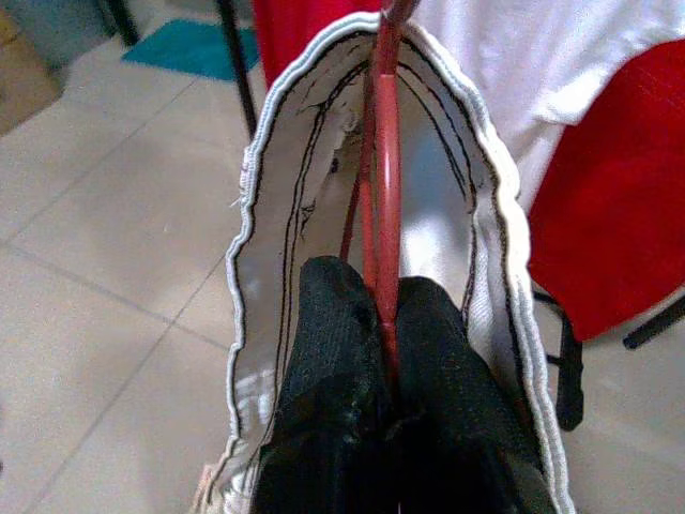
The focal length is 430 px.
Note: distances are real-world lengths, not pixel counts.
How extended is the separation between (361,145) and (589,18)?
0.37m

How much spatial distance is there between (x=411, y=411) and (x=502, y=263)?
34 millimetres

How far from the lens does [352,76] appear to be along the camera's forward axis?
0.373ft

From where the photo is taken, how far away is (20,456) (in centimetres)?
78.6

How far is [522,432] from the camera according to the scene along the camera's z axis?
0.06 metres

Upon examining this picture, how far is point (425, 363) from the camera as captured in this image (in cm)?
6.4

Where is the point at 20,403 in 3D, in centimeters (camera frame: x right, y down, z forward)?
(-63.3, 29.4, 84.9)

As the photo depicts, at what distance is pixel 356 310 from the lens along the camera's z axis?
69 mm

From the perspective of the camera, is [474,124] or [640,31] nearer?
[474,124]

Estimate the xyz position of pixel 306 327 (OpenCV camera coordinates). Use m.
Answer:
(-0.006, 0.012, 0.069)

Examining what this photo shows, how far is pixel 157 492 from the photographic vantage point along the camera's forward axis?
2.425 ft

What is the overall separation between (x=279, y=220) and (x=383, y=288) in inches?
2.93

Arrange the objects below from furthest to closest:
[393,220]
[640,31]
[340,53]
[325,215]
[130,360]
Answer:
[130,360]
[640,31]
[325,215]
[340,53]
[393,220]

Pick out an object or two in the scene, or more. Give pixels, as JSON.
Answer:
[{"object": "red hanger", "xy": [383, 161]}]

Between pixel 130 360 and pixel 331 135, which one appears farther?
pixel 130 360

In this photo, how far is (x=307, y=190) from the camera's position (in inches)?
5.50

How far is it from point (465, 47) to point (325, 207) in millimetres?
443

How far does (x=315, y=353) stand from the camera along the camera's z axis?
0.06m
